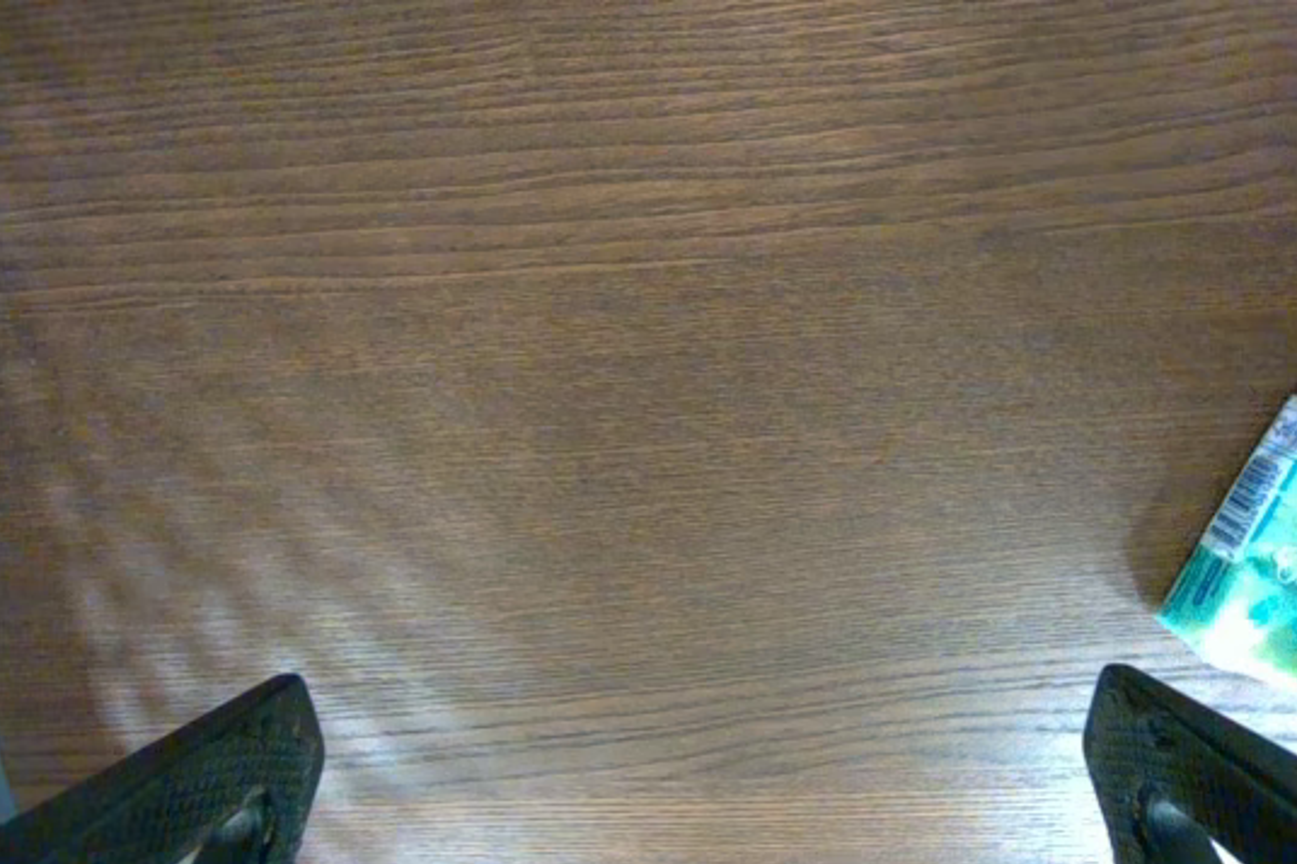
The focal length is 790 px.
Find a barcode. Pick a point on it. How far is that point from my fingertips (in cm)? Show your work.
Where the fingertips would meet: at (701, 715), depth ≈ 9.5 cm
Barcode: at (1244, 504), depth ≈ 21.5 cm
Forward = object depth - fingertip depth = 21.5 - 9.5 = 12.0 cm
Right of the fingertips ≈ 14.9 cm
Down from the fingertips ≈ -1.5 cm
Distance = sqrt(forward^2 + right^2 + down^2) = sqrt(12.0^2 + 14.9^2 + (-1.5)^2) = 19.2 cm
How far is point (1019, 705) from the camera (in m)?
0.252
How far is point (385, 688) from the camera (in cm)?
26.2
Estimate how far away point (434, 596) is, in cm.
25.2
